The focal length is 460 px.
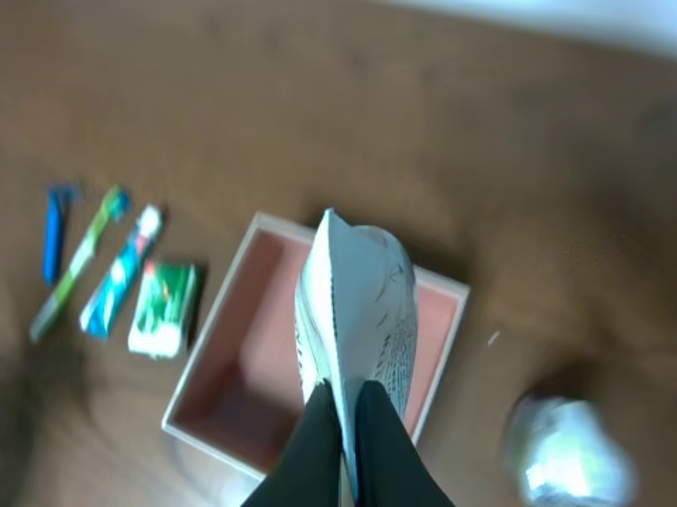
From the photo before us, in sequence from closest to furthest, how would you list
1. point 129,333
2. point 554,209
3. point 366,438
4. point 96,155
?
point 366,438 → point 554,209 → point 129,333 → point 96,155

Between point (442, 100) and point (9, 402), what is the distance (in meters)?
0.579

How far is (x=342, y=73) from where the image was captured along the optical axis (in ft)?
1.771

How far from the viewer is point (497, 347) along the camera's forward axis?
431 millimetres

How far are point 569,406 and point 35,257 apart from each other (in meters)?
0.575

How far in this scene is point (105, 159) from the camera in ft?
1.849

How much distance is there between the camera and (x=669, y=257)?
1.396 feet

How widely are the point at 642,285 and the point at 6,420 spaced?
0.665 meters

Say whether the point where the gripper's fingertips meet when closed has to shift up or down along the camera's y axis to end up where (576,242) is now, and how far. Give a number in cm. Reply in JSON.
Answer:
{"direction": "up", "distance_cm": 4.5}

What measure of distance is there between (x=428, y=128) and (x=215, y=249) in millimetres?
270

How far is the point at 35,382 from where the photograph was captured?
50.1 centimetres

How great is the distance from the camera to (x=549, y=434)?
30.2 cm

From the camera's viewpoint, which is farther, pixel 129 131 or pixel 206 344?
pixel 129 131

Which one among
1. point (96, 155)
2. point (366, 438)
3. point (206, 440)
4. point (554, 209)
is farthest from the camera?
point (96, 155)

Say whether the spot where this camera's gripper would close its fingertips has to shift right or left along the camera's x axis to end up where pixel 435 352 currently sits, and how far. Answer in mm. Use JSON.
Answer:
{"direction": "right", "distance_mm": 91}

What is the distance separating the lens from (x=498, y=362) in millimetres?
427

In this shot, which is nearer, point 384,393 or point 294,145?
point 384,393

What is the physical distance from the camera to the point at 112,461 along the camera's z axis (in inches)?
18.29

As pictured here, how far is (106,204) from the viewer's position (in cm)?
54.5

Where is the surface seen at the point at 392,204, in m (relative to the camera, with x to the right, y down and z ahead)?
(0.058, -0.052, 0.486)

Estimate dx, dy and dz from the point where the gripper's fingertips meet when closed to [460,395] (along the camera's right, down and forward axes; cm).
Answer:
(11.3, 9.8, 33.1)

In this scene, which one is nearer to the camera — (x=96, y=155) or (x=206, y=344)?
(x=206, y=344)

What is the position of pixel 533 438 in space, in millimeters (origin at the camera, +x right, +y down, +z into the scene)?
(135, 128, 312)

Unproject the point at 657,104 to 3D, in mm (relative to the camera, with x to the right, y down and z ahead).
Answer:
(334, -156, 466)

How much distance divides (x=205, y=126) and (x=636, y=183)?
478mm

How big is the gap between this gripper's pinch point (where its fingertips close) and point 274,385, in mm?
380

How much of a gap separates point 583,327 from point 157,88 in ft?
1.836
